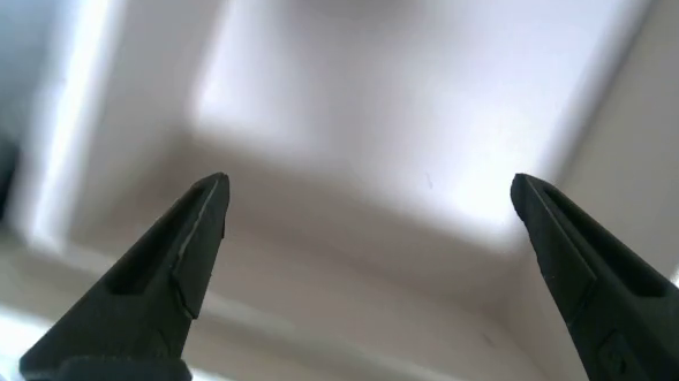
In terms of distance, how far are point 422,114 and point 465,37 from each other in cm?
7.3

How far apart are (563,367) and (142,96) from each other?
338 mm

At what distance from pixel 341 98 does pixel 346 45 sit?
0.144ft

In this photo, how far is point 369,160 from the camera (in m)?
0.33

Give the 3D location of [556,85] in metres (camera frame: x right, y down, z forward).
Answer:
(0.188, -0.091, 0.323)

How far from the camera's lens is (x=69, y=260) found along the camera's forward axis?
8.09 inches

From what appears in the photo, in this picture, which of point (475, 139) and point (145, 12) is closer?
point (145, 12)

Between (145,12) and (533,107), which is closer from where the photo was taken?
(145,12)

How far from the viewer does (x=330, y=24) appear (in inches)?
12.36

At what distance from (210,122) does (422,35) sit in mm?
195

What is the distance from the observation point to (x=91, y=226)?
0.764 feet

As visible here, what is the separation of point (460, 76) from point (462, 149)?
0.205 feet

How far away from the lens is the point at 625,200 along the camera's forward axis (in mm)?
247

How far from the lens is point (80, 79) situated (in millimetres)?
195

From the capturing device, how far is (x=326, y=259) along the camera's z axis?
34.7 centimetres

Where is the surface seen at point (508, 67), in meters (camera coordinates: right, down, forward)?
(0.146, -0.106, 0.321)

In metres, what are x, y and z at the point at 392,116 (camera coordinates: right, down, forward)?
(0.046, -0.064, 0.328)

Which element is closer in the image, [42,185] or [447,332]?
[42,185]

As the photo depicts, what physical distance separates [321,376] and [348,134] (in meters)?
0.20

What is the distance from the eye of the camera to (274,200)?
338 mm

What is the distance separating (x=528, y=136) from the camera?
33.3 centimetres
